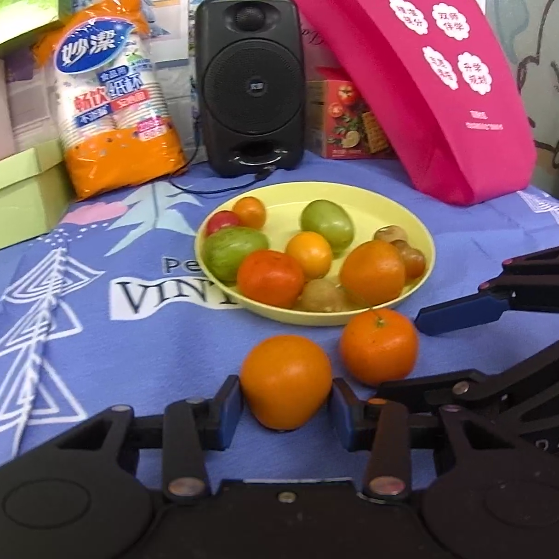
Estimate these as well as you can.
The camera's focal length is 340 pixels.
Compare the pink bag with the blue tablecloth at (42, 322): which one is closer to the camera? -> The blue tablecloth.
Set the gripper width for the orange: how wide is it in metres? -> Roughly 0.042 meters.
The black speaker is how far from the camera in metres? -> Roughly 0.320 meters.
how far apart the blue tablecloth and the black speaker at (250, 82)
Give it in metres. -> Roughly 0.314 meters.
What distance is the orange from the camera at in metres? -> Roughly 0.133 meters.
what depth is the yellow plate at
Give it in metres. -> Roughly 0.309 meters.
